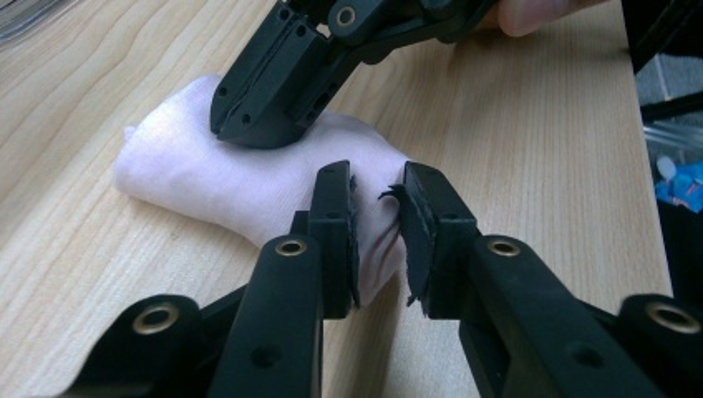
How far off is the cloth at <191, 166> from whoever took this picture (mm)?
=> 104
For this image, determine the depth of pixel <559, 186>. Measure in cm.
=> 13.7
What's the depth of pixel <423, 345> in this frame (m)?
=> 0.104
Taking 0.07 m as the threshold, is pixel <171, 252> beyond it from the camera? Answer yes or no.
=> yes
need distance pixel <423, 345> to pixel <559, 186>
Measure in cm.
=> 8.2
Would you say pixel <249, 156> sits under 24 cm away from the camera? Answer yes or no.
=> yes
